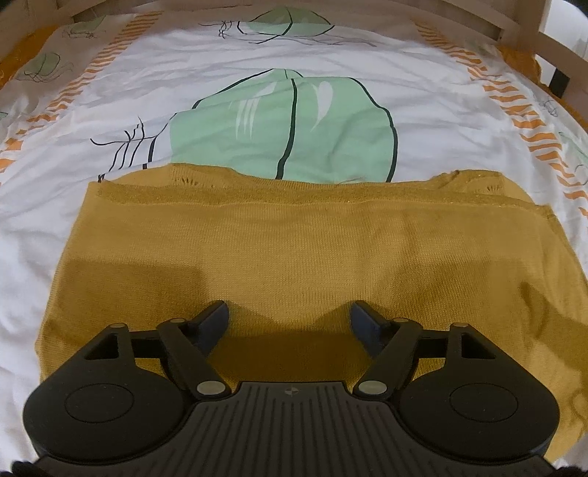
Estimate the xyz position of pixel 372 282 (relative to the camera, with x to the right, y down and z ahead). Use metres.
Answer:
(0.044, 0.020, 0.143)

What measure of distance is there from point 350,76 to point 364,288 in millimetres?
286

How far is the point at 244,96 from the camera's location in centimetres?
25.6

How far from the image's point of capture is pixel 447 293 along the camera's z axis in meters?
0.136

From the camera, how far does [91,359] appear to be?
66 millimetres

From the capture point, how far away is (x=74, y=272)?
13.7cm

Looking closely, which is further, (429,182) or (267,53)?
(267,53)

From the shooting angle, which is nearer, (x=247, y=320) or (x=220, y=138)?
(x=247, y=320)

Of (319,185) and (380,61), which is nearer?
(319,185)

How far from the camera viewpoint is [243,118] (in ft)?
0.793

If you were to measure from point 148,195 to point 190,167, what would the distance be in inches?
1.68

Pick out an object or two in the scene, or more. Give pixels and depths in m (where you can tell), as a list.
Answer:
- white bed sheet [228,59]: 0.338 m
- mustard-yellow knit garment [294,250]: 0.156 m
- wooden bed rail [521,22]

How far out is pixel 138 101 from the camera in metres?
0.266

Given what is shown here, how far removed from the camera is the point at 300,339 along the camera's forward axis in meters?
0.127

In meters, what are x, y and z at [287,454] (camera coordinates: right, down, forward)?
(-0.001, 0.039, 0.040)

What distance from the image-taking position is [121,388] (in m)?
0.053

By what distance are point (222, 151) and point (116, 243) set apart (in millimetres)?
118

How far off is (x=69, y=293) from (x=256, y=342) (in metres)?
0.124
